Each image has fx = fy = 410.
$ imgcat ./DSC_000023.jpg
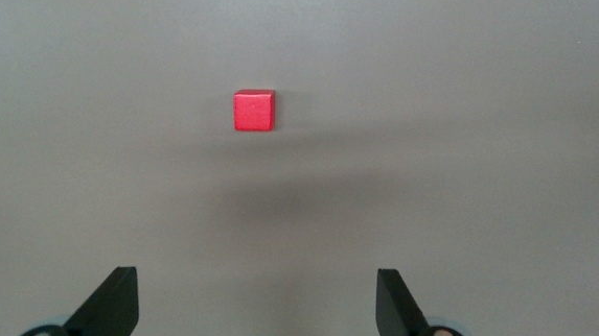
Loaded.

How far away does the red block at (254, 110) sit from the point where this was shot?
52.0 cm

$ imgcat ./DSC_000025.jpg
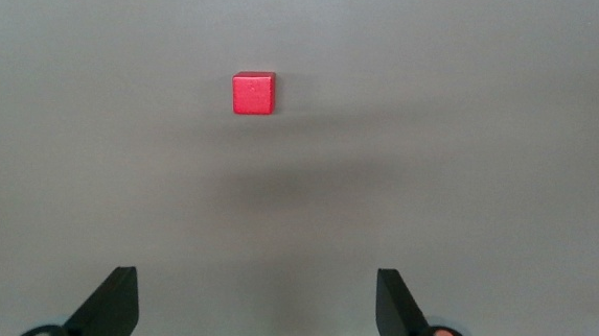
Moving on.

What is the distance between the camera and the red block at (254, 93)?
50.6 cm

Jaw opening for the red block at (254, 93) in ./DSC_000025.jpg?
5.4 cm

